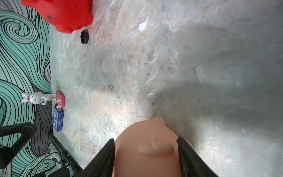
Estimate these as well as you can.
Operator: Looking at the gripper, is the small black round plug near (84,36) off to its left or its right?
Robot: Left.
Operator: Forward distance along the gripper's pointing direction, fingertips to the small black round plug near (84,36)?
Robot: 24.2 centimetres.
